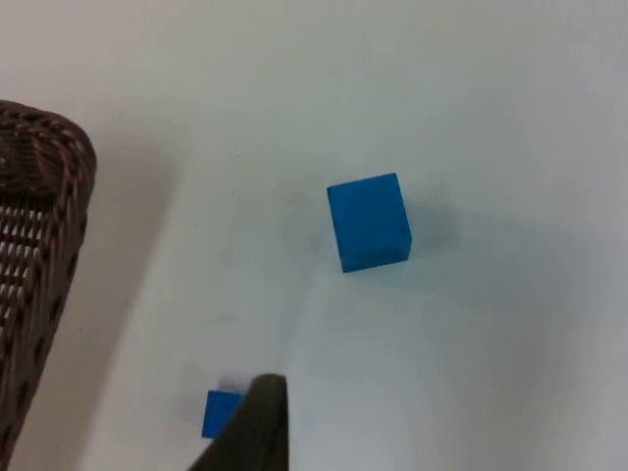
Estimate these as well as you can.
Tell me the distance from the camera to the small block seen at column 222, row 411. (Unit: millimetres) Tell me briefly. Its depth is about 391 mm.
Could you check if the large block seen at column 370, row 222 is closer to the camera than 800 mm? Yes
I want to know how far the small block seen at column 222, row 411 is from the large block seen at column 370, row 222. (Unit: millimetres) Tell me briefly. That's roughly 158 mm.
depth from camera for the spot at column 72, row 209
(Unit: millimetres) Tell me briefly. Depth: 351 mm.
